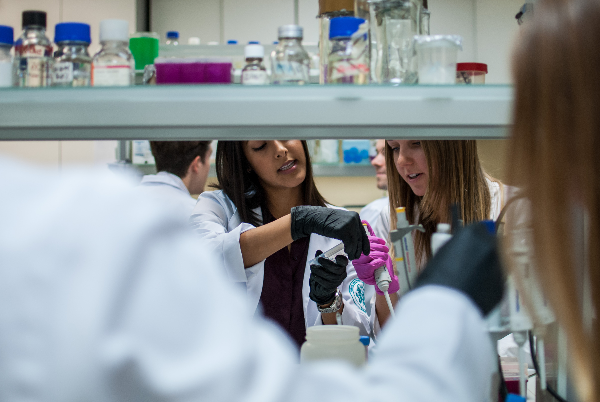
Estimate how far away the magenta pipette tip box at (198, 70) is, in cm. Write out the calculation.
Endpoints: (155, 71), (231, 71)
True span ~ 12.3 cm
Span in pixels = 231 - 155 = 76 px
Focal length ~ 470 px
Distance from the camera = focal length * true span / span in pixels = 470 * 12.3 / 76 = 76.1 cm
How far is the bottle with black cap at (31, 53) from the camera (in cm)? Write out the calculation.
Endpoints: (34, 10), (32, 87)
True span ~ 12.7 cm
Span in pixels = sqrt((34 - 32)**2 + (87 - 10)**2) = 77 px
Distance from the camera = focal length * true span / span in pixels = 470 * 12.7 / 77 = 77.5 cm
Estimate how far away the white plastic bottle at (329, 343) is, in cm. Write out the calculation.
Endpoints: (300, 349), (366, 353)
True span ~ 11.5 cm
Span in pixels = sqrt((366 - 300)**2 + (353 - 349)**2) = 66 px
Distance from the camera = focal length * true span / span in pixels = 470 * 11.5 / 66 = 81.9 cm
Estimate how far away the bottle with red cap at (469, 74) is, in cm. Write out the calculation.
Endpoints: (456, 73), (487, 73)
True span ~ 5.7 cm
Span in pixels = 487 - 456 = 31 px
Distance from the camera = focal length * true span / span in pixels = 470 * 5.7 / 31 = 86.4 cm
